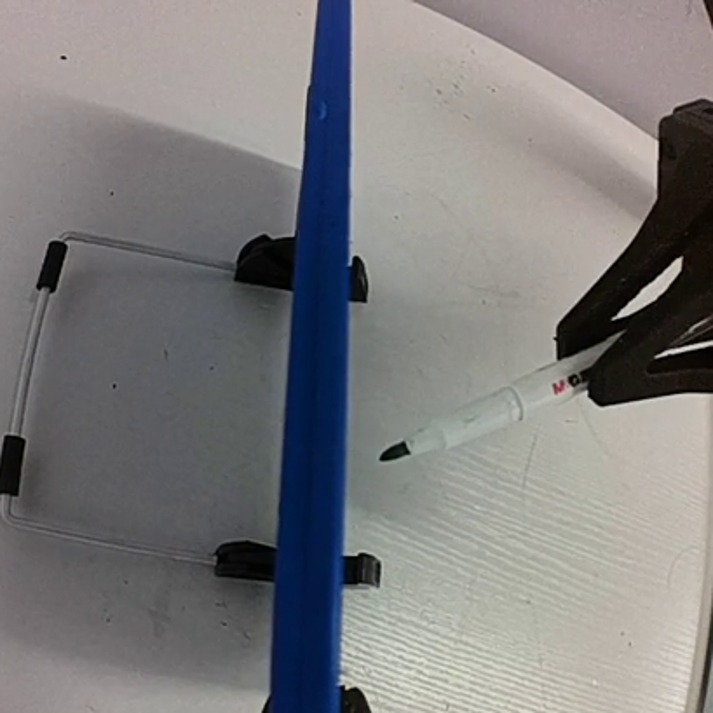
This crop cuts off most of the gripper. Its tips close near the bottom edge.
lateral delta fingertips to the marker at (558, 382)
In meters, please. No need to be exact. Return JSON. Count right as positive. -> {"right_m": 0.06}
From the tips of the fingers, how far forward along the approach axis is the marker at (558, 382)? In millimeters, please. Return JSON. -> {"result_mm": 64}
